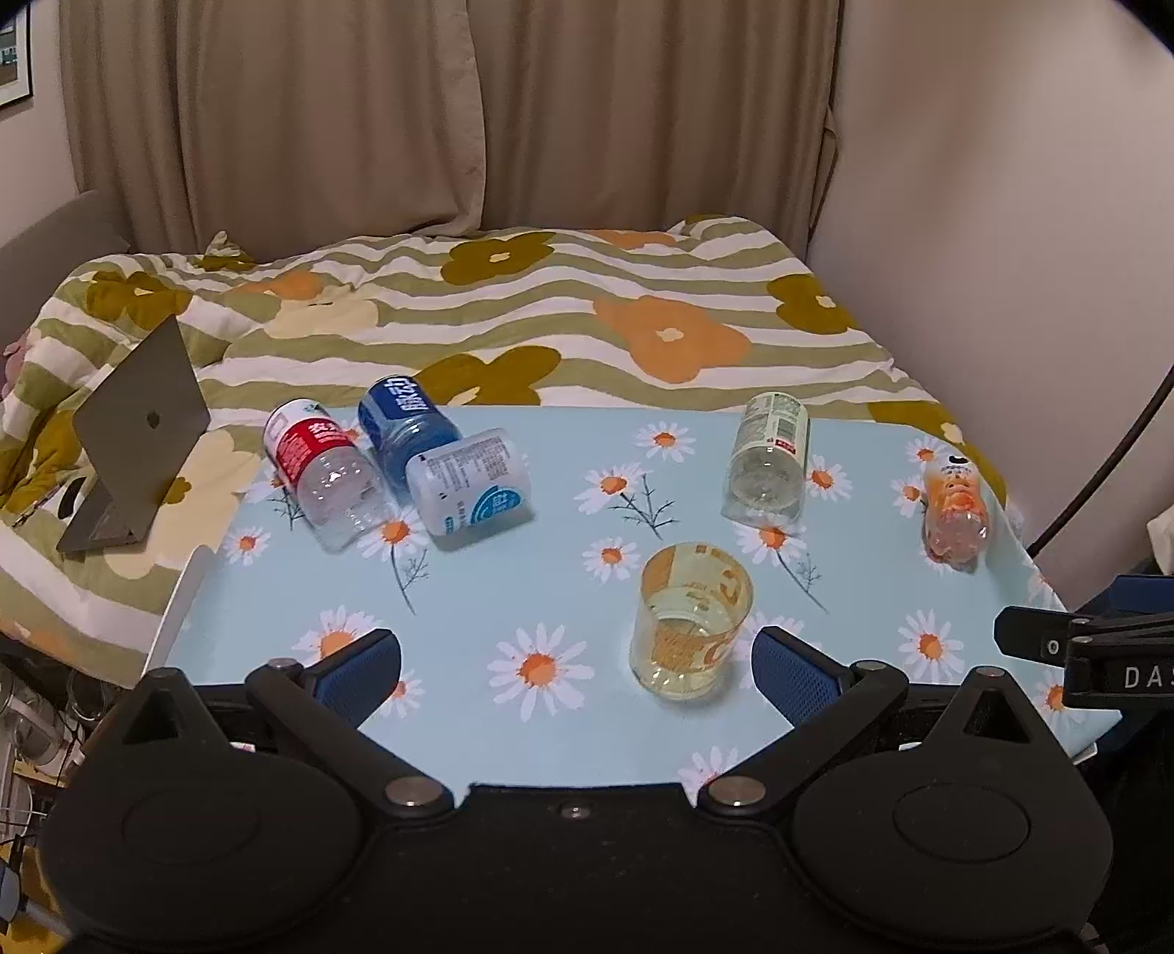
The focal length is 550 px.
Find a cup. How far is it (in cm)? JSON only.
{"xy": [695, 591], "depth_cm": 29.7}
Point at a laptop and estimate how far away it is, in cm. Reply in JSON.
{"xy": [144, 419], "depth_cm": 56.5}
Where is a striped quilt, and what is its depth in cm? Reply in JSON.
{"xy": [698, 316], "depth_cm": 97.0}
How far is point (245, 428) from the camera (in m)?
0.740
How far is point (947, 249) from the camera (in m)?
0.817
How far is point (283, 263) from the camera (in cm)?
116.2
